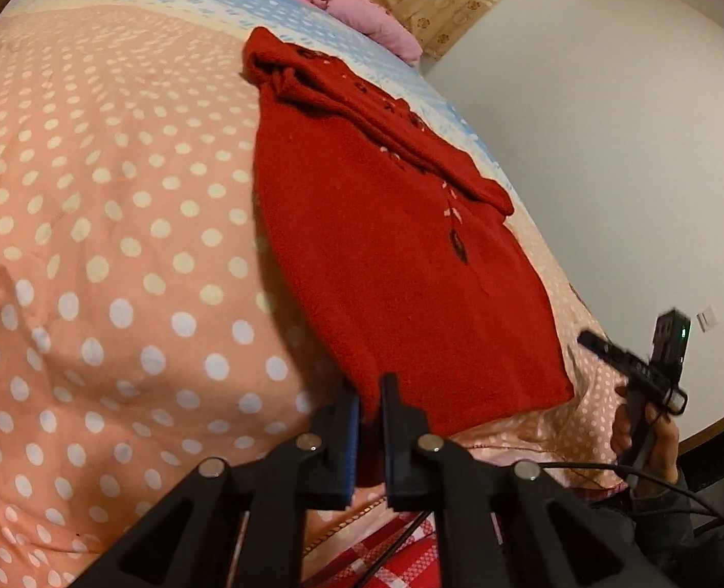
Is it more than 0.09 meters from the camera to pixel (155,103)? Return JSON.
=> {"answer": true}
Measure pixel (248,249) to the pink polka-dot bedspread at (113,239), straight line. Answer in m. Return JSON.
=> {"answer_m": 0.062}
I want the one farther from the camera, the pink polka-dot bedspread at (113,239) or the red knit sweater at (394,270). Return JSON.
=> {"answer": "red knit sweater"}
From this vantage point, how far off is the white wall at (609,132)? Answer in m. Return JSON.
=> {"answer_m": 1.039}
Could you work out the distance between the red knit sweater at (394,270) and pixel (124,147)? Answer in m. Return JSON.
=> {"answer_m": 0.167}
Straight-line distance, pixel (155,103) to pixel (504,199)? Answer in m. Return JSON.
=> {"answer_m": 0.411}
